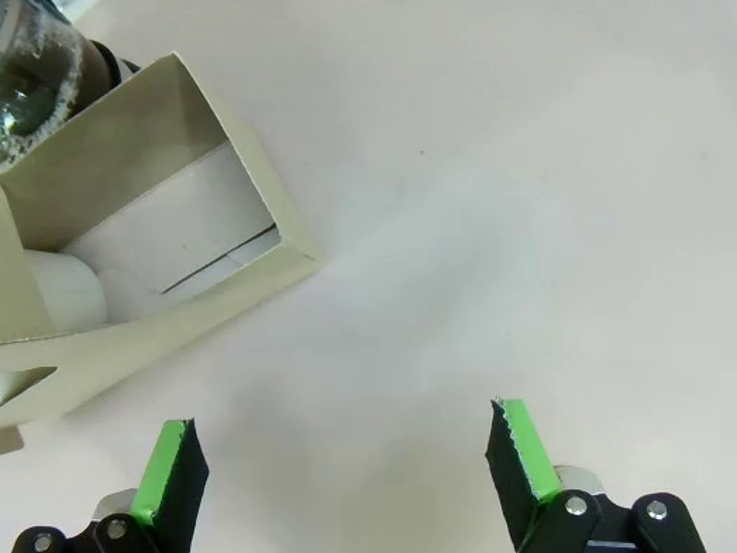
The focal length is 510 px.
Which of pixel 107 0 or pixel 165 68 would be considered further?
pixel 107 0

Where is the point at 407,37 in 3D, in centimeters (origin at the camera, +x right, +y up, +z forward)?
(2.2, 12.8, 25.4)

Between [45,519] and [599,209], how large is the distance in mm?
361

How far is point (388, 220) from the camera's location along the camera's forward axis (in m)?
0.24

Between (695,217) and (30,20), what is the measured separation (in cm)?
32.2

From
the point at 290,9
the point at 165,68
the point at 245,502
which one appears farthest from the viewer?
the point at 290,9

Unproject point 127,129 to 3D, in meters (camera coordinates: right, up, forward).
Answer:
(-0.102, 0.064, 0.196)

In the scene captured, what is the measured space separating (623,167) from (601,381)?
0.357ft

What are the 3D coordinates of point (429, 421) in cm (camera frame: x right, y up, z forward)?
(2.9, -6.8, 23.4)

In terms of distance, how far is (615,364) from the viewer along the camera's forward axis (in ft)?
0.75

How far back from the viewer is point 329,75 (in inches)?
10.05

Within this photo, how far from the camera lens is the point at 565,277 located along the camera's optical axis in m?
0.23

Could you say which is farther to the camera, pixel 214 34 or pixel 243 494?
pixel 214 34

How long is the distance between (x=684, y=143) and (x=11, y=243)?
324 millimetres

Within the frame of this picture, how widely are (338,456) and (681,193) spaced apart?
222 millimetres

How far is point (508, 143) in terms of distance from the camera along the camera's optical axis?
0.24 meters

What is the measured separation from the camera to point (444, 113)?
24.8 centimetres

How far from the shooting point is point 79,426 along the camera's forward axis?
24.7cm

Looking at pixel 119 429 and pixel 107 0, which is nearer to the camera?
pixel 119 429

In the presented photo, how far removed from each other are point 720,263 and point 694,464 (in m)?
0.11

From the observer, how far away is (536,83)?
0.807 ft

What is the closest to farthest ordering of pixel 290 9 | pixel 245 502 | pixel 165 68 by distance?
pixel 165 68, pixel 245 502, pixel 290 9

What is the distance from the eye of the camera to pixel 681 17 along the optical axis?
244 mm
